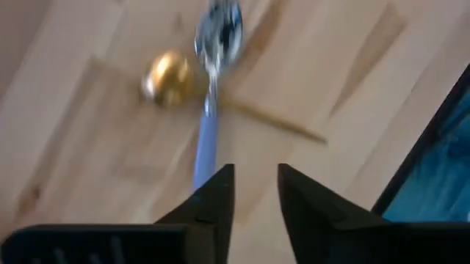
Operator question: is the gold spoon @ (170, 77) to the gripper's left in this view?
yes
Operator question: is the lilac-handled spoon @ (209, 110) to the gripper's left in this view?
yes
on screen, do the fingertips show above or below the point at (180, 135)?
below
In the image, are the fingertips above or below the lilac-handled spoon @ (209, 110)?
below
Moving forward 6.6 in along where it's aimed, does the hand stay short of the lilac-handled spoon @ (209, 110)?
no
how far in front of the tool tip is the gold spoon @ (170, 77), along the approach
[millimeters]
77 mm
